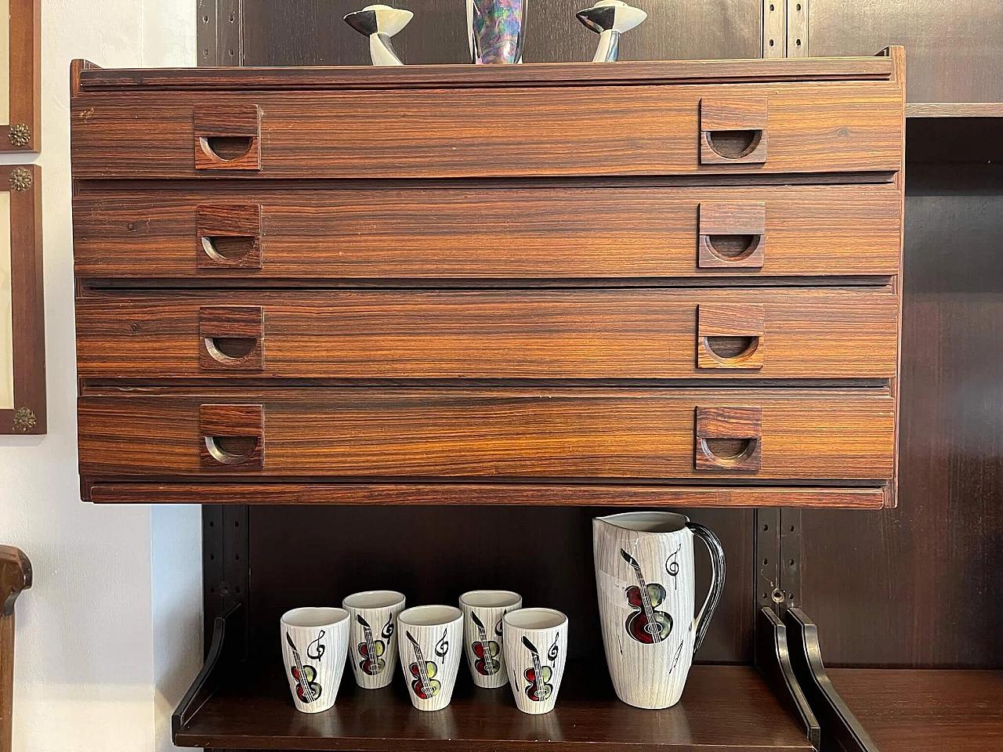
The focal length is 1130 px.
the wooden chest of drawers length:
0.84 metres
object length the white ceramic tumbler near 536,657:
0.12 metres
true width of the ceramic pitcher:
0.14 metres
